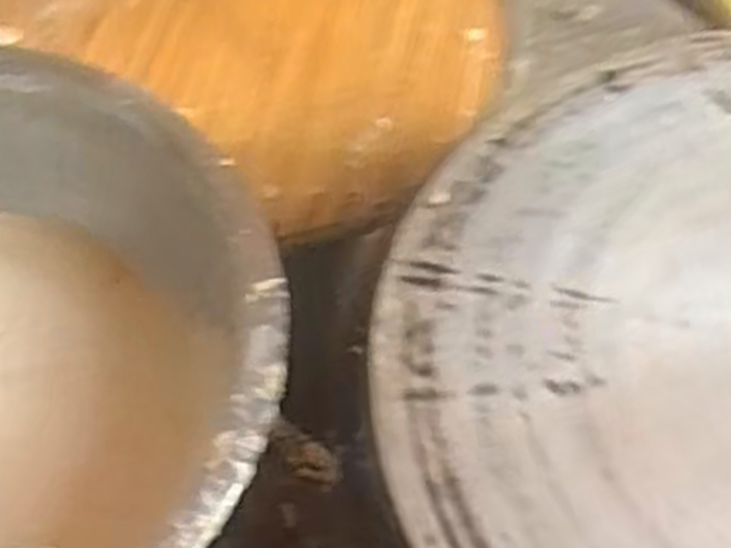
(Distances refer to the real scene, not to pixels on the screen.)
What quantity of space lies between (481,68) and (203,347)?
0.438m

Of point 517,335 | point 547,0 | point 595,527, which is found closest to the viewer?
point 595,527

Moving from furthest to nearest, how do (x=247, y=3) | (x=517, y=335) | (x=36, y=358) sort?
(x=247, y=3) > (x=36, y=358) > (x=517, y=335)

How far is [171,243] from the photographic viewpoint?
0.901m

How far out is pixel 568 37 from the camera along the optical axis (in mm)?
1969

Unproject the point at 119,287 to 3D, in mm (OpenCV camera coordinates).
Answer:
(-215, 11, 904)

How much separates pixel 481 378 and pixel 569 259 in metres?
0.110

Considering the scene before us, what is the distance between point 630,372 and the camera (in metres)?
0.650

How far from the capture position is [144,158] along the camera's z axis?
2.872 feet

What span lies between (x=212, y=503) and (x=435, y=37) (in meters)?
0.636

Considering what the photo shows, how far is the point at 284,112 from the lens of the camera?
1.062m

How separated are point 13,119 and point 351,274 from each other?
1.082 ft

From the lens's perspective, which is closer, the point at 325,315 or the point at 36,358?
the point at 36,358

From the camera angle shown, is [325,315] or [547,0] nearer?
[325,315]

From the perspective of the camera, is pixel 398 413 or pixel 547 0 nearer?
pixel 398 413

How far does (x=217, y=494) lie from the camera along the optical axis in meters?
0.635

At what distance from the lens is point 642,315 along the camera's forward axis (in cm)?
67.8

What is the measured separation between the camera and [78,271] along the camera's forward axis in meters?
0.908

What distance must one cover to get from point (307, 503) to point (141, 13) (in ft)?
2.050

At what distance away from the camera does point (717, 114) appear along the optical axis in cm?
78.6

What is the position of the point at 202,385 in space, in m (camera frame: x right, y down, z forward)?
(-0.131, 0.089, 0.829)

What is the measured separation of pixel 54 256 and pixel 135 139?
0.447ft

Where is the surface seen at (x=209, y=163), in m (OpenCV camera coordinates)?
(-0.128, -0.089, 0.855)
